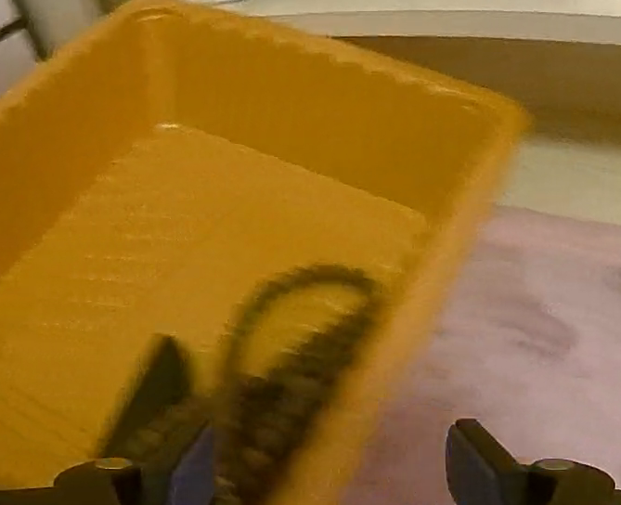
Need to know the nearer one: pixel 28,20 or pixel 518,47.
pixel 518,47

What distance is pixel 593,22 from the camera at, in centimetres?
~25.8 cm

Camera-to-pixel 222,180 range, in centimetres?
~35.3 cm

Report the point-to-point distance between pixel 222,180 and pixel 28,20. Use centimetres.
~29.9 cm

pixel 179,173 vs pixel 448,372, which is further away
pixel 179,173

Q: distance between pixel 48,74 and pixel 518,47, in centimetres?
~25.9 cm

depth of pixel 48,74
Use centimetres.
~31.0 cm

